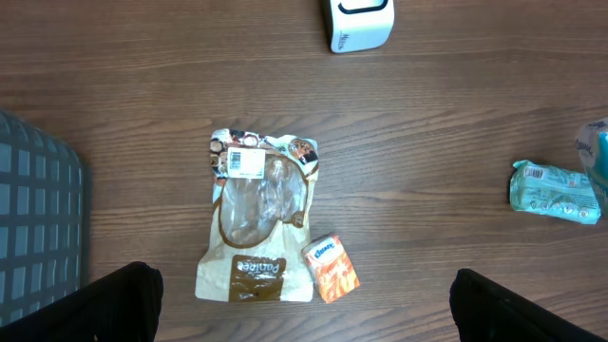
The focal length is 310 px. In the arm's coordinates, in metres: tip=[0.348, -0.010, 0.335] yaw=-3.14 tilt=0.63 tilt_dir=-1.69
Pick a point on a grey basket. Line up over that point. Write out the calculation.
Grey basket: at (45, 183)
Where the gripper would land: (282, 236)
Gap right in the picture ≈ -0.246 m
Gap up in the picture ≈ 0.053 m
Picture right, in the arm's axes = (cos(yaw), sin(yaw)) = (cos(-3.14), sin(-3.14)) = (-1.000, -0.002)
Picture up, in the arm's axes = (-sin(yaw), cos(yaw)) = (0.002, -1.000)
Move = gap right × picture right + gap up × picture up = -0.246 × (-1.000, -0.002) + 0.053 × (0.002, -1.000) = (0.246, -0.053) m
Target = tip + move = (0.348, -0.010) + (0.246, -0.053) = (0.594, -0.063) m
Distance to move = √(0.246² + (-0.053)²) = 0.252 m
Lined up before the move (within 0.02 m)? 0.252 ≥ 0.02, so no
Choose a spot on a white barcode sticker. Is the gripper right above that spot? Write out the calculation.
White barcode sticker: at (245, 158)
Where the gripper would land: (282, 236)
Gap right in the picture ≈ -0.052 m
Gap up in the picture ≈ 0.102 m
Picture right, in the arm's axes = (cos(yaw), sin(yaw)) = (cos(-3.14), sin(-3.14)) = (-1.000, -0.002)
Picture up, in the arm's axes = (-sin(yaw), cos(yaw)) = (0.002, -1.000)
Move = gap right × picture right + gap up × picture up = -0.052 × (-1.000, -0.002) + 0.102 × (0.002, -1.000) = (0.052, -0.102) m
Target = tip + move = (0.348, -0.010) + (0.052, -0.102) = (0.400, -0.112) m
Distance to move = √(0.052² + (-0.102)²) = 0.114 m
Lined up (within 0.02 m)? 0.114 ≥ 0.02, so no
